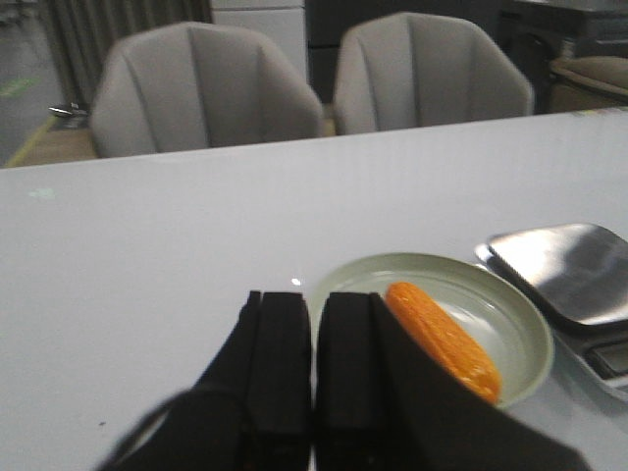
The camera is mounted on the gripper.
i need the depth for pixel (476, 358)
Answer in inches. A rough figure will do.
13 in
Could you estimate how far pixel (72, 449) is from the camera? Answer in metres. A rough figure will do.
0.34 m
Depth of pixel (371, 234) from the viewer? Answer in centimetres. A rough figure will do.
58 cm
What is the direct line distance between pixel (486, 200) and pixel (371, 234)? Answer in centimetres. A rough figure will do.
18 cm
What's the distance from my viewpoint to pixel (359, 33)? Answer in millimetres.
1147 mm
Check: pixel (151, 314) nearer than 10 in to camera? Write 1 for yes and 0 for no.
0
